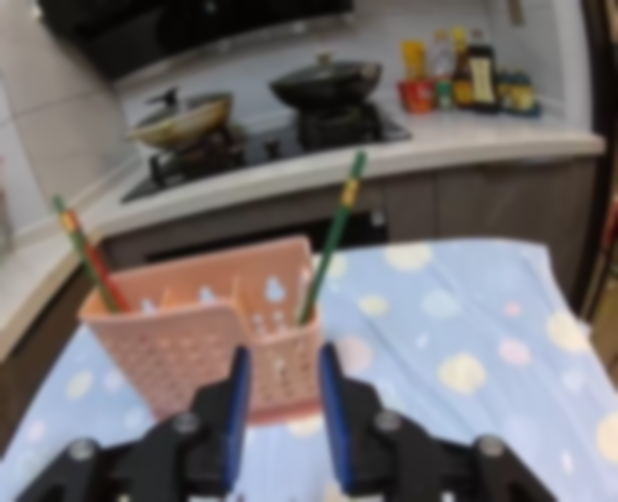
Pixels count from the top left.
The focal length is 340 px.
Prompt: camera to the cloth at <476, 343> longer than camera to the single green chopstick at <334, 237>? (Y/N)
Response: Y

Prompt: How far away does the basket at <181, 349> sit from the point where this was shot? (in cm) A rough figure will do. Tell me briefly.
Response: 23 centimeters, roughly.

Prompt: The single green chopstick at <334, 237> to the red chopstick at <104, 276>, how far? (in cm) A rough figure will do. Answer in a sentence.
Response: They're about 20 centimeters apart.

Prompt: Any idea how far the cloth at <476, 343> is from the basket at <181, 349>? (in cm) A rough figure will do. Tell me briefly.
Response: Estimated: 28 centimeters.

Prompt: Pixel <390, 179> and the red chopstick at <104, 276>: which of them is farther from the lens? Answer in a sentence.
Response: I'd go with pixel <390, 179>.

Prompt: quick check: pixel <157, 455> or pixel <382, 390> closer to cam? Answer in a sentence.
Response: That's pixel <157, 455>.

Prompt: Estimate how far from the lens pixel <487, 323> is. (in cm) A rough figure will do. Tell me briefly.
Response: Close to 33 centimeters.

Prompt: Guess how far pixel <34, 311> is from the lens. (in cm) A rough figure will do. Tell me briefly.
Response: About 48 centimeters.

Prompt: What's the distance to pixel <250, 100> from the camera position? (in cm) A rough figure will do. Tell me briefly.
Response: Maybe 114 centimeters.

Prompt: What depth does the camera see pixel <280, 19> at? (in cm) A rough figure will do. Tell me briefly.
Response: Roughly 94 centimeters.

